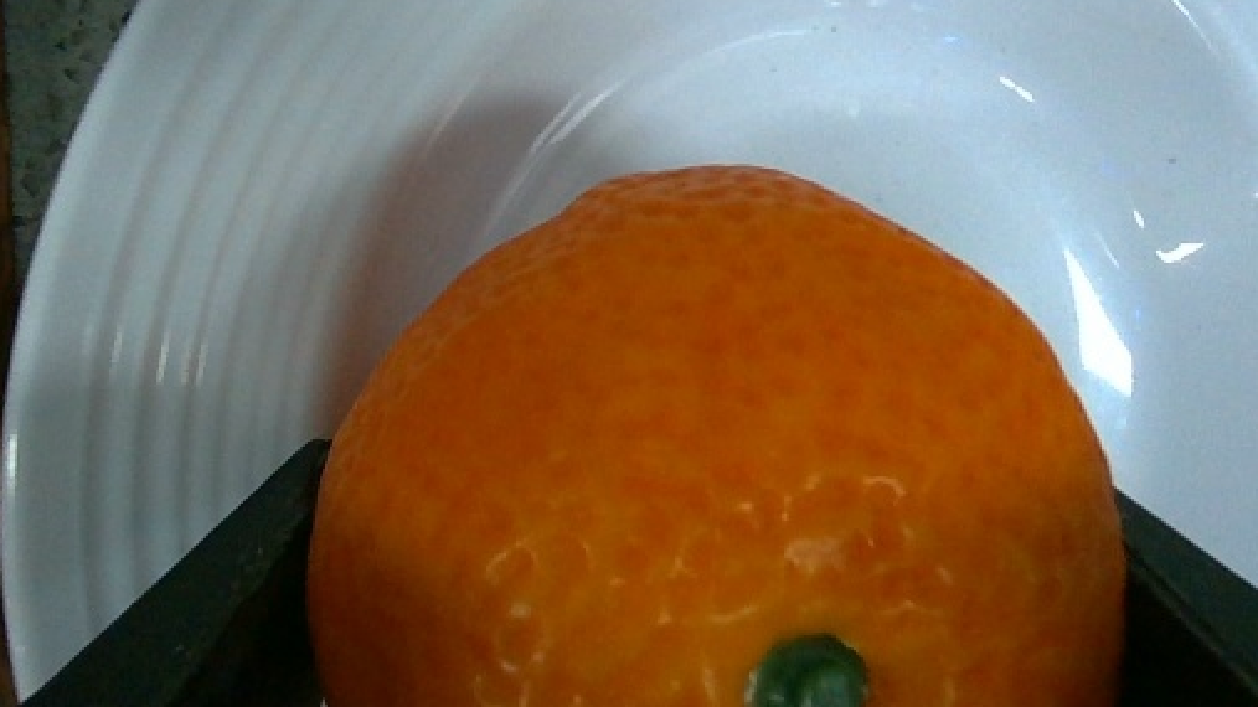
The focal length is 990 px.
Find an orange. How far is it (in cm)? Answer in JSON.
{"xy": [715, 425], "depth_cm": 6.6}
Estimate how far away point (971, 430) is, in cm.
6.9
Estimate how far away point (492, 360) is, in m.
0.072
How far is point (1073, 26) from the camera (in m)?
0.147
